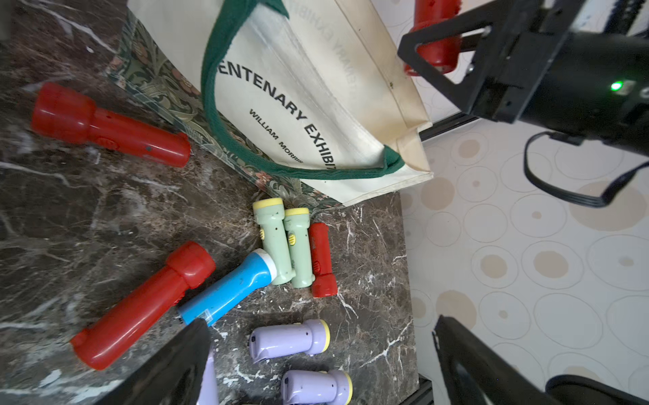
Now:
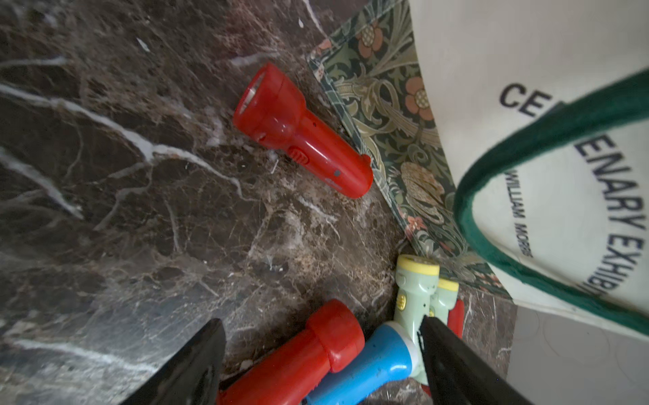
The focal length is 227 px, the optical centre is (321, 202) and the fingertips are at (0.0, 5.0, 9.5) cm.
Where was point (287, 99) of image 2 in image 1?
[69, 103]
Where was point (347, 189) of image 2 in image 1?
[168, 159]
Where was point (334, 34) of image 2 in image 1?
[118, 52]
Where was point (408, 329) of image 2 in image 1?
[269, 250]
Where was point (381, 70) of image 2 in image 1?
[157, 69]
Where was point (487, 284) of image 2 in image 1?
[322, 199]
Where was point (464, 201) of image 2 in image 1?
[230, 136]
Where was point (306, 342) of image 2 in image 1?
[162, 274]
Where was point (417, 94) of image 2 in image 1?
[182, 79]
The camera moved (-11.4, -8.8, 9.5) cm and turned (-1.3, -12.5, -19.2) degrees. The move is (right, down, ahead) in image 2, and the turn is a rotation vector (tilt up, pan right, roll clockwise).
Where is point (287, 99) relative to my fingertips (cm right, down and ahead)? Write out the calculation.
Match in image 1: (69, 103)
Lens distortion: small
Without the rotation = (69, 103) rotated by (1.3, 12.5, 19.2) degrees = (193, 56)
Shift in x = 193 - 287 = -94 px
Pixels from centre = 193 - 321 = -128 px
Depth = (focal length * move right - pixels from centre * move ahead) / shift = (227 * (-11.4) - (-128) * 9.5) / (-94) = (-2587.8 - (-1216)) / (-94) = -1371.8 / (-94) = 14.6 cm
Right of the camera: about -2.2 cm
Down from the camera: about -6.2 cm
From the fingertips = (right, down, depth) - fingertips = (-2.2, -6.2, 14.6) - (0.0, 5.0, 9.5) = (-2.2, -11.2, 5.1) cm
If I closed now, would that point be between the fingertips? no
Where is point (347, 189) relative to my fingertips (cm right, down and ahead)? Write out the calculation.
Match in image 1: (168, 159)
Lens distortion: small
Without the rotation = (168, 159) rotated by (1.3, 12.5, 19.2) degrees = (251, 123)
Shift in x = 251 - 347 = -96 px
Pixels from centre = 251 - 321 = -70 px
Depth = (focal length * move right - pixels from centre * move ahead) / shift = (227 * (-11.4) - (-70) * 9.5) / (-96) = (-2587.8 - (-665)) / (-96) = -1922.8 / (-96) = 20.0 cm
Right of the camera = (x - centre x) * depth / focal length = (347 - 321) * 20.0 / 227 = 2.3 cm
Down from the camera = (y - centre y) * depth / focal length = (189 - 202) * 20.0 / 227 = -1.1 cm
From the fingertips = (right, down, depth) - fingertips = (2.3, -1.1, 20.0) - (0.0, 5.0, 9.5) = (2.3, -6.1, 10.5) cm
If I closed now, would that point be between the fingertips? no
